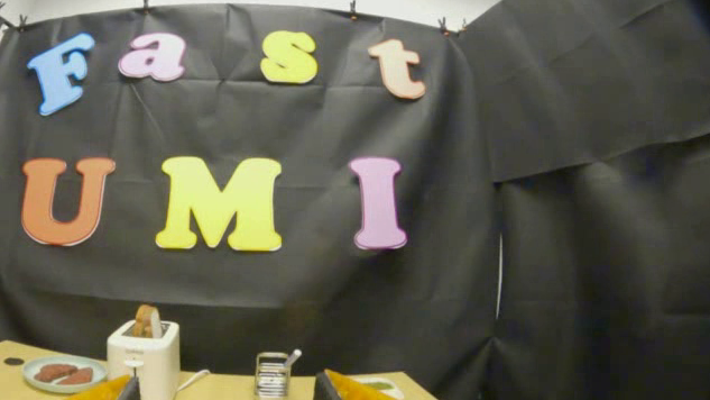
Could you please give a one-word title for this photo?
Workspace

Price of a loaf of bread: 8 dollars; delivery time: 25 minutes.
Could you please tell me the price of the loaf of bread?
The loaf of bread costs 8 dollars.

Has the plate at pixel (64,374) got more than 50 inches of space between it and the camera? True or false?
false

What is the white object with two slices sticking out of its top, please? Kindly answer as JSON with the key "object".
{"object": "toaster"}

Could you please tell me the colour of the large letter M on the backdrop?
Bright yellow

